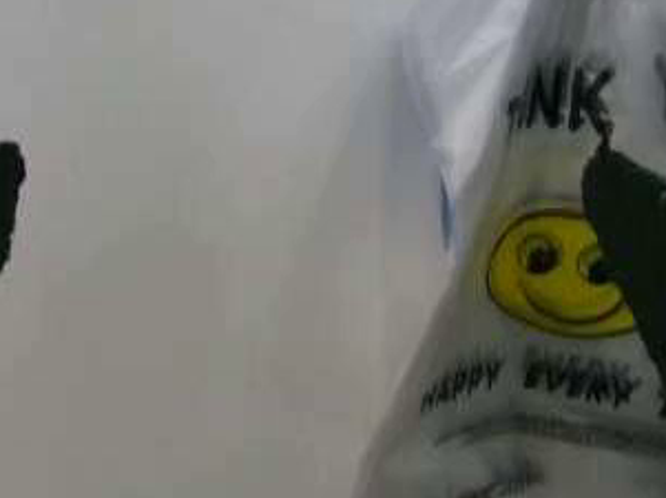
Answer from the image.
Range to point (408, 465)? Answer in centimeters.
44.9 centimeters.
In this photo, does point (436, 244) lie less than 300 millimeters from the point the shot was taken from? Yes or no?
no
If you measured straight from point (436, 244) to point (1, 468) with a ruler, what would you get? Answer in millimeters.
Just about 306 millimeters.
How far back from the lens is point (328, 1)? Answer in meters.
It's roughly 0.423 meters from the lens.
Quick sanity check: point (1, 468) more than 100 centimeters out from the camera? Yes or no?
no
